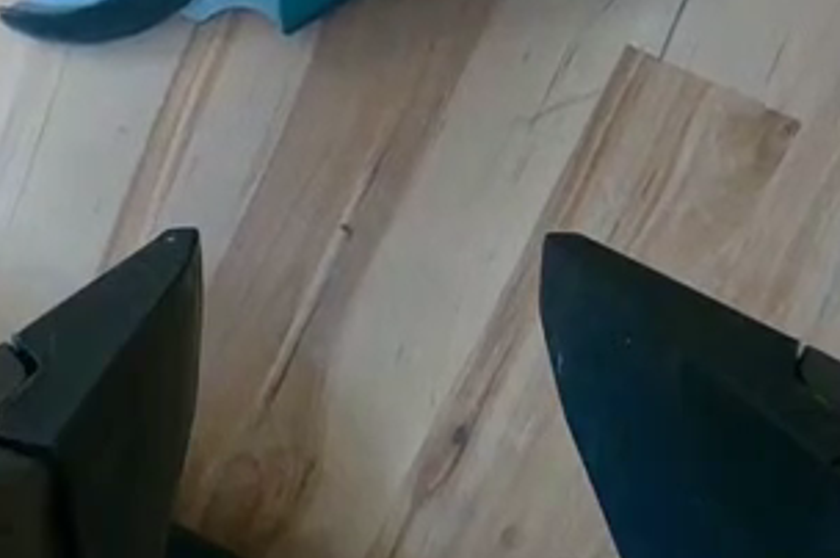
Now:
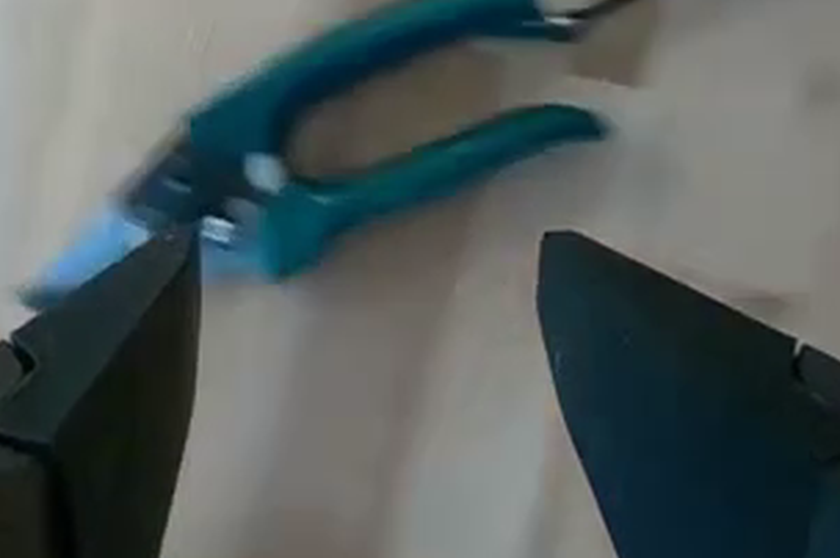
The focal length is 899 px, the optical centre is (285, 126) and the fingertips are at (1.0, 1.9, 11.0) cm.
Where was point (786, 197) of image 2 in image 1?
[820, 18]
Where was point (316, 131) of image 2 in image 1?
out of view
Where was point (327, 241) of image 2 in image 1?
out of view
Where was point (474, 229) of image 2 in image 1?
out of view
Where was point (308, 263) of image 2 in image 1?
[320, 17]
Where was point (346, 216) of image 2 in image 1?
out of view
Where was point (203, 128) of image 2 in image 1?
out of view
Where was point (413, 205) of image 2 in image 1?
out of view
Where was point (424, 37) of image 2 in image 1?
out of view
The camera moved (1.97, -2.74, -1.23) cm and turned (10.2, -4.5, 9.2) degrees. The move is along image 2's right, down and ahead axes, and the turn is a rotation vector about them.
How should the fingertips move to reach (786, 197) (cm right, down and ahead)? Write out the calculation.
Same point in image 1: (820, 18)
Lens distortion: small
Without the rotation = (820, 18) rotated by (-10.2, 4.5, -9.2) degrees = (899, 84)
Shift in x = 899 - 786 = 113 px
Pixels from centre = 899 - 285 = 614 px
Depth = (focal length * move right - pixels from centre * move ahead) / shift = (899 * 1.97 - 614 * (-1.23)) / 113 = (1771.03 - (-755.22)) / 113 = 2526.25 / 113 = 22.4 cm
Right of the camera = (x - centre x) * depth / focal length = (786 - 285) * 22.4 / 899 = 12.5 cm
Down from the camera = (y - centre y) * depth / focal length = (197 - 126) * 22.4 / 899 = 1.8 cm
From the fingertips = (right, down, depth) - fingertips = (12.5, 1.8, 22.4) - (1.0, 1.9, 11.0) = (11.5, -0.1, 11.4) cm
Between the fingers? no
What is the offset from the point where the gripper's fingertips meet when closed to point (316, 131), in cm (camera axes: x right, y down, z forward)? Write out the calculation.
Same point in image 1: out of view, so can't triangulate
Estimated depth ≈ 24.5 cm
Right of the camera = (x - centre x) * depth / focal length = (316 - 285) * 24.5 / 899 = 0.8 cm
Down from the camera = (y - centre y) * depth / focal length = (131 - 126) * 24.5 / 899 = 0.1 cm
From the fingertips = (right, down, depth) - fingertips = (0.8, 0.1, 24.5) - (1.0, 1.9, 11.0) = (-0.2, -1.8, 13.5) cm
Between the fingers? no
